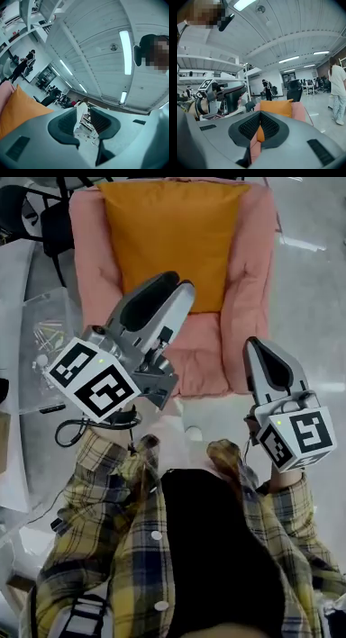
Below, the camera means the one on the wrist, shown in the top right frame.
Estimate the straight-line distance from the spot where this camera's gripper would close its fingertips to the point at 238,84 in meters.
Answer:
0.117

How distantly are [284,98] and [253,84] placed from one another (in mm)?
3359

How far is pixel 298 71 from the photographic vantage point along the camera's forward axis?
4.339 m

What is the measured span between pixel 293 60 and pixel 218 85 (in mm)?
4612

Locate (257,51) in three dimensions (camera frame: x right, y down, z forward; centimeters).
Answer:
(-16.8, -148.5, 200.1)

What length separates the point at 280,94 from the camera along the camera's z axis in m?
4.499

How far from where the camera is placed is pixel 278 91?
4553 millimetres

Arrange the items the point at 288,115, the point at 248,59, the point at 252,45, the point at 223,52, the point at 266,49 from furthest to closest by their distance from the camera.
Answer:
the point at 248,59, the point at 266,49, the point at 252,45, the point at 223,52, the point at 288,115

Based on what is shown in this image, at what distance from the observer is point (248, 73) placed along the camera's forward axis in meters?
4.745

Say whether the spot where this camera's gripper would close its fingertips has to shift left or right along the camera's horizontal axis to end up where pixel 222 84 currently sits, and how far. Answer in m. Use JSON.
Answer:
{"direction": "left", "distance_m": 0.131}

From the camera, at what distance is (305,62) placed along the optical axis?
3722mm

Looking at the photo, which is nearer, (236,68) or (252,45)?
(236,68)

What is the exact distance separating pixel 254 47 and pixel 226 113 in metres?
2.504

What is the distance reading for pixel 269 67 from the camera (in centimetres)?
437.1

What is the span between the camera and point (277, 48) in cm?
212.0

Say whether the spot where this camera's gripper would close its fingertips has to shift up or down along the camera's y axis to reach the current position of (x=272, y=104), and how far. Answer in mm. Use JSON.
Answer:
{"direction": "down", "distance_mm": 162}

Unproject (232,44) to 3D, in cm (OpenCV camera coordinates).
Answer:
(-110.5, -157.0, 146.5)

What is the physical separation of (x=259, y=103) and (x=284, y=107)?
0.415m

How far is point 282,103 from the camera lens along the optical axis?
46.8 centimetres

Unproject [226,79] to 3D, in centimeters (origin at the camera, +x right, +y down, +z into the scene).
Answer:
(-79.8, -12.1, 98.3)

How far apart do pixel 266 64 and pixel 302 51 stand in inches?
106.04

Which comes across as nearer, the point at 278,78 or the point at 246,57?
the point at 246,57

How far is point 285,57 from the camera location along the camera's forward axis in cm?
298.5

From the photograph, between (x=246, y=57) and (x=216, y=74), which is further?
(x=216, y=74)

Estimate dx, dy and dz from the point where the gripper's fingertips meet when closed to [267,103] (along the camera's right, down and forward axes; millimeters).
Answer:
(79, 161, 453)

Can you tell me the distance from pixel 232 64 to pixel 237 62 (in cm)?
84.4

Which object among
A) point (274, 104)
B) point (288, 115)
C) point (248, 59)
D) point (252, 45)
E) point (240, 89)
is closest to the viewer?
point (240, 89)
